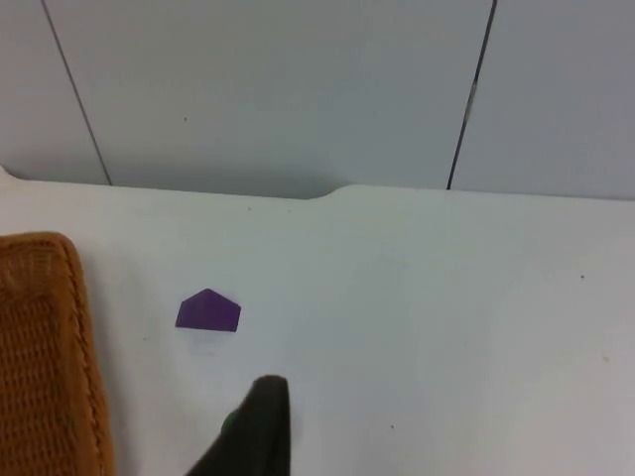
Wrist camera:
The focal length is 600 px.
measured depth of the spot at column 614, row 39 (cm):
53
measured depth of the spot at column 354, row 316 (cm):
59
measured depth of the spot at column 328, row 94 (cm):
61
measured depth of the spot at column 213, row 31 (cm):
56
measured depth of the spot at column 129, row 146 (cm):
69
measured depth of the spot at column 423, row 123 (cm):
63
